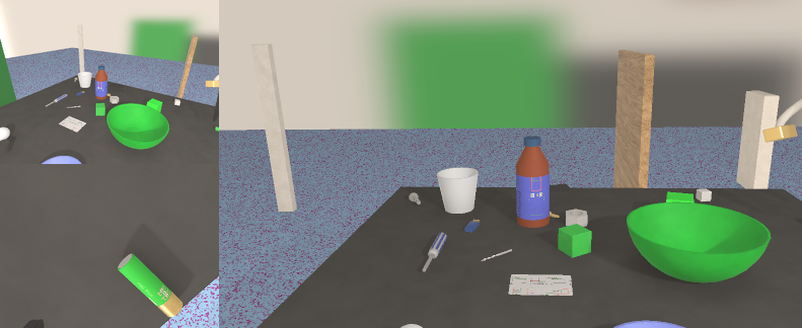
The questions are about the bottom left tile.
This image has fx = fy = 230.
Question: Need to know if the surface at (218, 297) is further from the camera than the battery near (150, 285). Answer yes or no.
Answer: yes

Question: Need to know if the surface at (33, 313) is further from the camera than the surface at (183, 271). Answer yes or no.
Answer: yes

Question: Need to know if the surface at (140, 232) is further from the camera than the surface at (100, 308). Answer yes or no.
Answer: no

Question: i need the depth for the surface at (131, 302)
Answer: Maybe 0.16 meters.

